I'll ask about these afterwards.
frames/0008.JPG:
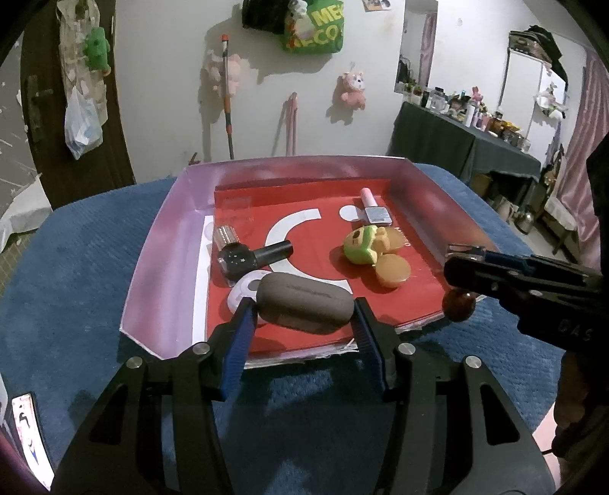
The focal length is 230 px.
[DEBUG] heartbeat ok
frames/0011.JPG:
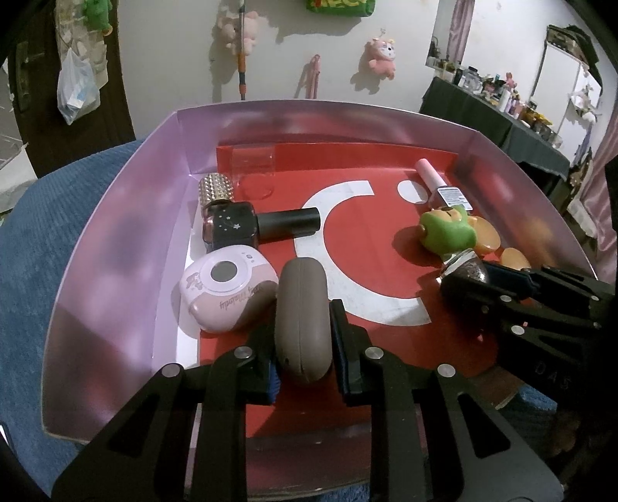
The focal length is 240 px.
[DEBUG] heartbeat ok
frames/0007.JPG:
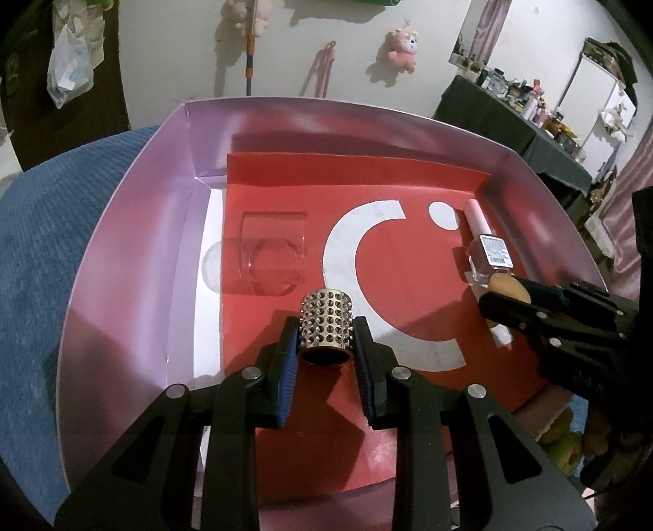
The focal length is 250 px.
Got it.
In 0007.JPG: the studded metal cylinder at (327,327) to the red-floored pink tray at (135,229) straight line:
10 cm
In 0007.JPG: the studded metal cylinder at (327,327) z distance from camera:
10 cm
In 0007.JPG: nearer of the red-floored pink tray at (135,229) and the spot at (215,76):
The red-floored pink tray at (135,229)
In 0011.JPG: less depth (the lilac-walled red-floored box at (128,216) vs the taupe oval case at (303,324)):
The taupe oval case
